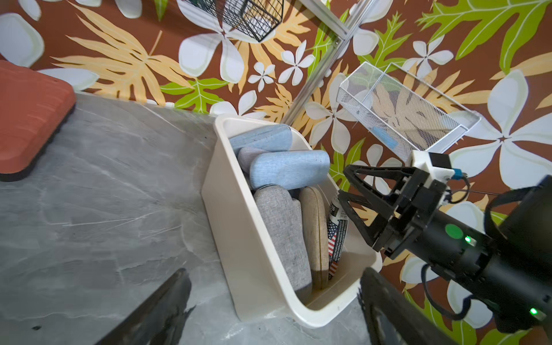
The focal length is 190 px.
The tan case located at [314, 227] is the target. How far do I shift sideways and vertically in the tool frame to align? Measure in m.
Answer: 0.062 m to the right, then 0.125 m down
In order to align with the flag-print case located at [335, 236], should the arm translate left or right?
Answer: Right
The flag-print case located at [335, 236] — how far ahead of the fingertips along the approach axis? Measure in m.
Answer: 0.187 m
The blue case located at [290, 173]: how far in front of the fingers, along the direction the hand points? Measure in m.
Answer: 0.206 m
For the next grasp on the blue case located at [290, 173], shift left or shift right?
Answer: Right
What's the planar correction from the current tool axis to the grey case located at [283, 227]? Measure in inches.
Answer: 0.5 in to the right, then 3.7 in down
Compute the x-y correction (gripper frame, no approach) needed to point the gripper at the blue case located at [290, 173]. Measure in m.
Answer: 0.024 m to the right, then 0.053 m down
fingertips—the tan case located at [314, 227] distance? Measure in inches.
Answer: 8.7 in
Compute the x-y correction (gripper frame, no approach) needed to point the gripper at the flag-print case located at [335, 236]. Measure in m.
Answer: 0.106 m to the right, then 0.157 m down
